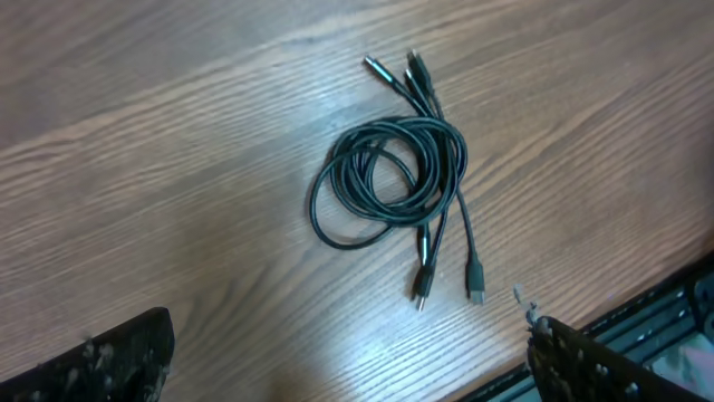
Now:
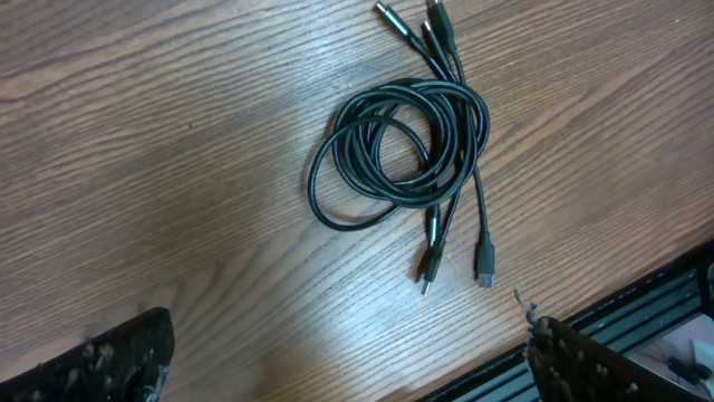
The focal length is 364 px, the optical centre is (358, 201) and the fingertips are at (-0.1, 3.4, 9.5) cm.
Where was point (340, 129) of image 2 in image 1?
[335, 158]
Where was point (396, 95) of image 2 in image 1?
[384, 130]
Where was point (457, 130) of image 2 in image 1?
[439, 158]
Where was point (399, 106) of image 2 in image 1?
[388, 140]
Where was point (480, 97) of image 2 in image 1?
[457, 130]
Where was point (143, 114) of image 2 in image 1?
[173, 150]
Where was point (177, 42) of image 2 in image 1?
[204, 93]
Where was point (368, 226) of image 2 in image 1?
[365, 245]
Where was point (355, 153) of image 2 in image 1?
[350, 180]
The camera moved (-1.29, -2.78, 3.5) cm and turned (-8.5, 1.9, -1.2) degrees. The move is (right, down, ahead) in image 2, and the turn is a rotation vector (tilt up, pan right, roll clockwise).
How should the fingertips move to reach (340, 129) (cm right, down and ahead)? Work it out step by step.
Same point in image 1: (335, 158)
Lens distortion: small
Without the rotation = (335, 158) rotated by (8.5, -1.9, 1.2) degrees = (323, 101)
Shift in y = 101 - 129 = -28 px
Pixels from centre = 101 - 201 = -100 px
Depth = (focal length × move down - pixels from centre × move ahead) / shift = (364 × (-2.78) - (-100) × 3.5) / (-28) = (-1011.92 - (-350)) / (-28) = -661.92 / (-28) = 23.6 cm
Right of the camera = (x - centre x) × depth / focal length = (340 - 358) × 23.6 / 364 = -1.2 cm
Down from the camera = (y - centre y) × depth / focal length = (129 - 201) × 23.6 / 364 = -4.7 cm
From the fingertips = (right, down, depth) - fingertips = (-1.2, -4.7, 23.6) - (-0.1, 3.4, 9.5) = (-1.1, -8.1, 14.1) cm
If I closed now, would that point be between the fingertips? no
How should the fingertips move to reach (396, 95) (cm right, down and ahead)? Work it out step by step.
Same point in image 1: (384, 130)
Lens distortion: small
Without the rotation = (384, 130) rotated by (8.5, -1.9, 1.2) degrees = (375, 72)
Shift in y = 72 - 95 = -23 px
Pixels from centre = 72 - 201 = -129 px
Depth = (focal length × move down - pixels from centre × move ahead) / shift = (364 × (-2.78) - (-129) × 3.5) / (-23) = (-1011.92 - (-451.5)) / (-23) = -560.42 / (-23) = 24.4 cm
Right of the camera = (x - centre x) × depth / focal length = (396 - 358) × 24.4 / 364 = 2.5 cm
Down from the camera = (y - centre y) × depth / focal length = (95 - 201) × 24.4 / 364 = -7.1 cm
From the fingertips = (right, down, depth) - fingertips = (2.5, -7.1, 24.4) - (-0.1, 3.4, 9.5) = (2.6, -10.5, 14.9) cm
If I closed now, would that point be between the fingertips? no
